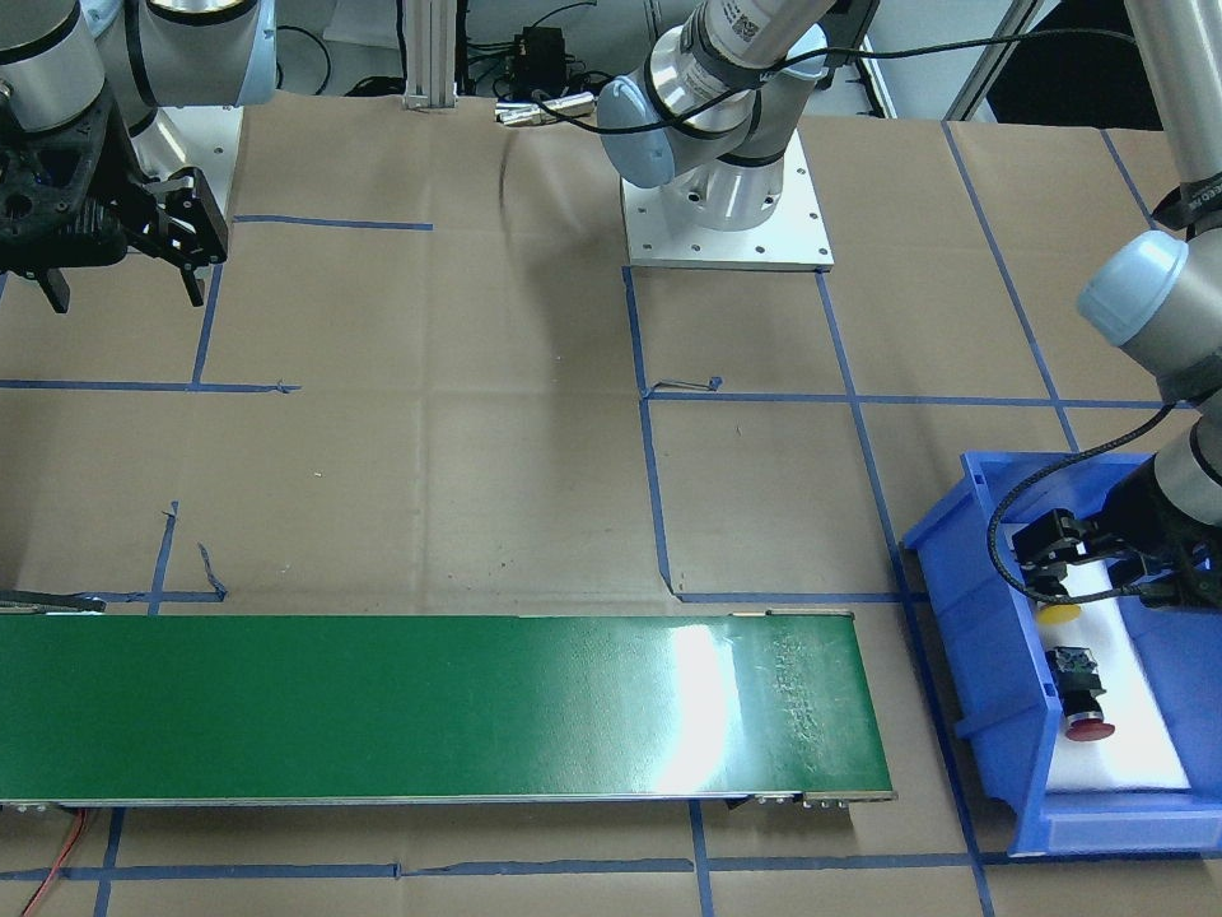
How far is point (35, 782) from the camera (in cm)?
69.0
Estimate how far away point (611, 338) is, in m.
1.027
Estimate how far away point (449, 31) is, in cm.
109.7
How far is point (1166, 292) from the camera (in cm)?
59.6
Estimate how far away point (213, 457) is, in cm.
91.9
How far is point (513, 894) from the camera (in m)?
0.726
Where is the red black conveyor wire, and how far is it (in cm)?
(79, 817), 73.3 cm
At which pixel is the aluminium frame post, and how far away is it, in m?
(432, 26), 1.090 m
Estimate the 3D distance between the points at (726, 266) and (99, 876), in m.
0.911
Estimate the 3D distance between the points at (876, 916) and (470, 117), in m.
1.000
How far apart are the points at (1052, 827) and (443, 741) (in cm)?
49.7
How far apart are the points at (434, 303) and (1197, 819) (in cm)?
85.9
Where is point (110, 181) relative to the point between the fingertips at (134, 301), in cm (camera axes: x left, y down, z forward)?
-3.6, -4.4, -12.4
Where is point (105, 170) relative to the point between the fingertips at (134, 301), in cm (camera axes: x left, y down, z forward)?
-3.7, -4.8, -13.2
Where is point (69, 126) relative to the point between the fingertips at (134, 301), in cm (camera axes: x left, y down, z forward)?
-3.2, -6.0, -16.3
